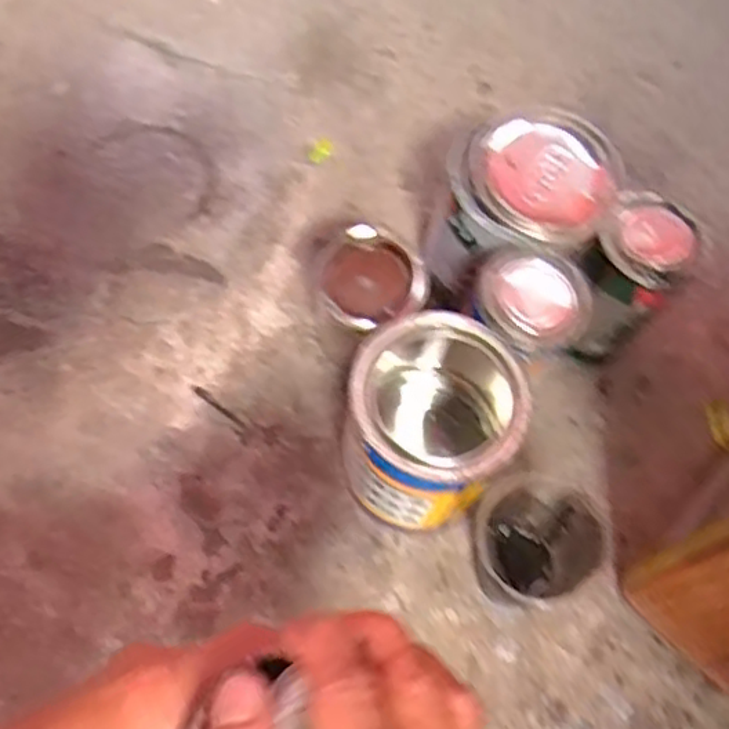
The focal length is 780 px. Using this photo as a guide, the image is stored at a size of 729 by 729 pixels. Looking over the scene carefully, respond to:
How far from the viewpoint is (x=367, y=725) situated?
0.746 ft

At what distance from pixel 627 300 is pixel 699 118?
28.4cm

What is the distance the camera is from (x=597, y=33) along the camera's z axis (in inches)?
28.94

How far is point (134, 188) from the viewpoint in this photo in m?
0.64

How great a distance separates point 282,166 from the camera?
0.67m

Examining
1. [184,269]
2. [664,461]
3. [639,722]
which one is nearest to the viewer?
[639,722]

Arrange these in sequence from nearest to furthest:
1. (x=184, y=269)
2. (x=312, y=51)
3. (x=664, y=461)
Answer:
(x=664, y=461) < (x=184, y=269) < (x=312, y=51)

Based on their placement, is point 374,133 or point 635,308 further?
point 374,133

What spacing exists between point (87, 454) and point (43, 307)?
12.8 cm

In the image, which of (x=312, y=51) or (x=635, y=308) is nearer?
(x=635, y=308)

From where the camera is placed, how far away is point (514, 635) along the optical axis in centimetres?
52.6

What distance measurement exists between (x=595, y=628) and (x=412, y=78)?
1.578 ft

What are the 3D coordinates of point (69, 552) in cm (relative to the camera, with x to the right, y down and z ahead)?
(-20.3, 13.0, 53.5)

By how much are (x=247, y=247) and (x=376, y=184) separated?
12.4 centimetres

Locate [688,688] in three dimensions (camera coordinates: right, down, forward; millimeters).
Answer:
(213, 213, 512)

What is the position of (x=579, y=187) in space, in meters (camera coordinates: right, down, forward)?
(0.139, -0.115, 0.503)

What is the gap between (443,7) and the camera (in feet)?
2.38

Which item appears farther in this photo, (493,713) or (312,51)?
(312,51)

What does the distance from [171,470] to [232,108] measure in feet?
1.06

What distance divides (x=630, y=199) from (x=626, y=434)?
179 millimetres

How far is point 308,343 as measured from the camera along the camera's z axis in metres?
0.60

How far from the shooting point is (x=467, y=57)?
28.02 inches

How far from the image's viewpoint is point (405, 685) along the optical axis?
25.0 cm
